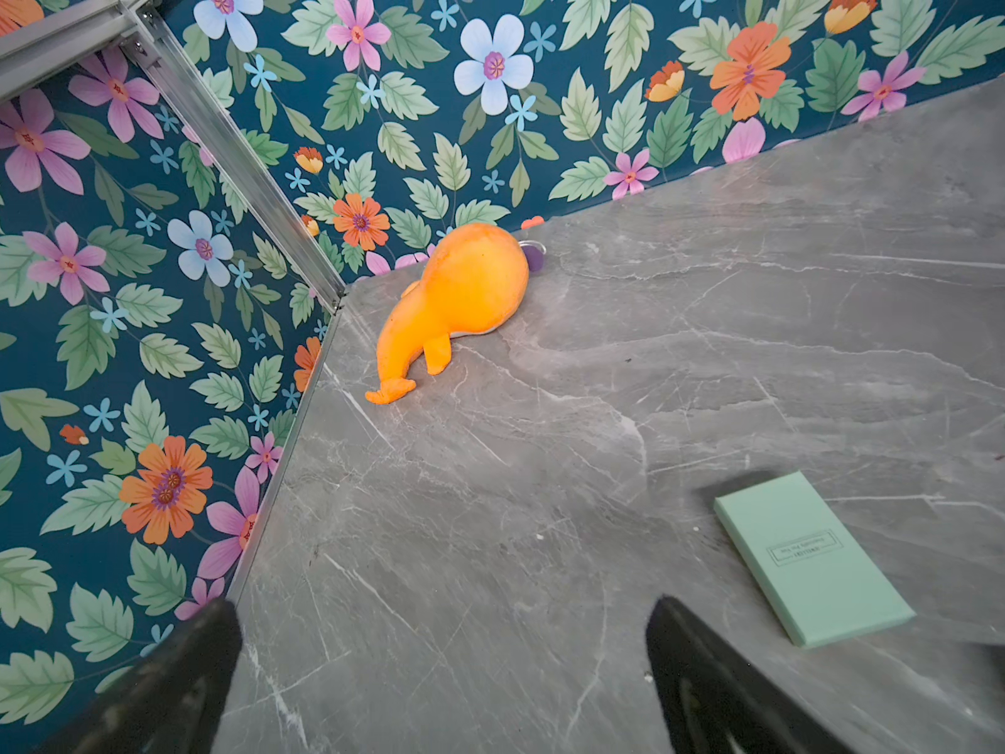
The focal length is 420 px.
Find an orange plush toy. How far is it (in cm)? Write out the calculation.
Position in the image: (463, 300)
Opposite edges: (384, 404), (509, 234)
Size in pixels = √((509 - 384)² + (404 - 234)²) = 211 px
Actual size ≈ 21.9 cm
Distance = focal length × actual size / size in pixels = 420 × 21.9 / 211 = 43.6 cm
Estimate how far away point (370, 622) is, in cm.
34.4
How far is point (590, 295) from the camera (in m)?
0.456
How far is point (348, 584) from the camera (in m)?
0.373
